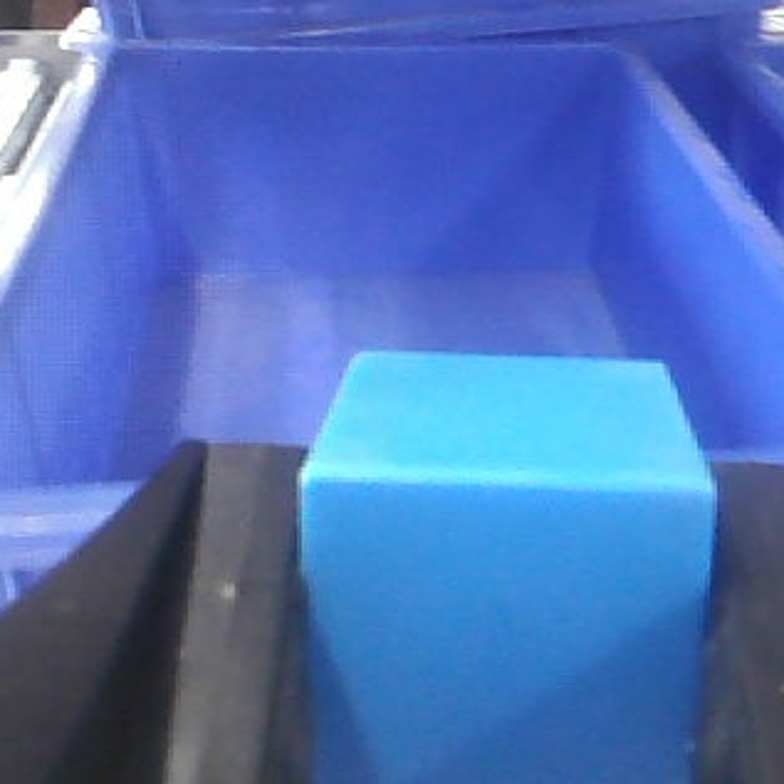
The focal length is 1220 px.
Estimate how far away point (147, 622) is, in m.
0.087
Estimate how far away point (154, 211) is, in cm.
83.4
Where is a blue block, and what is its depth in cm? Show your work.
Pixel: (505, 513)
Endpoints: (310, 590), (703, 605)
Span in pixels = √((703 − 310)² + (605 − 590)²) = 393 px
True span ≈ 3.3 cm
Depth = focal length × true span ÷ span in pixels = 1220 × 3.3 ÷ 393 = 10.2 cm
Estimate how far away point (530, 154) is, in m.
0.843
